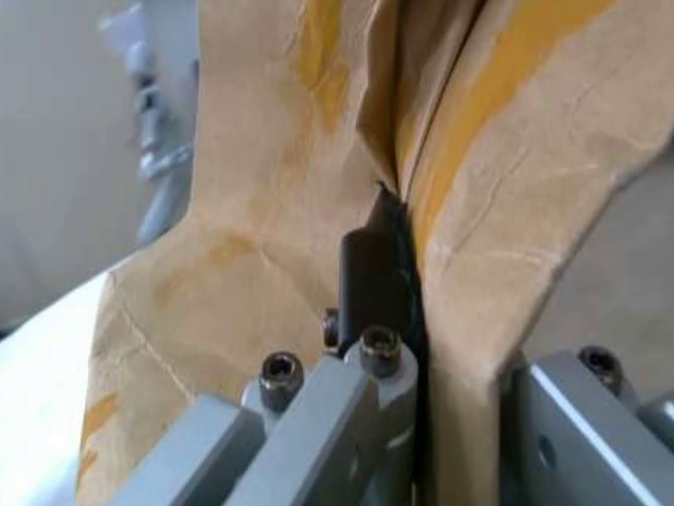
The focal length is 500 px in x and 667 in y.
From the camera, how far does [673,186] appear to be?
1.44 m

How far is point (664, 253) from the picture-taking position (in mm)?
1263

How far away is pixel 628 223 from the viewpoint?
1445 millimetres

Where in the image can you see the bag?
(499, 129)

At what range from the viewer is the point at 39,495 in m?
0.48

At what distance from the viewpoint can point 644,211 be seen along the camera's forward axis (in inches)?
56.75
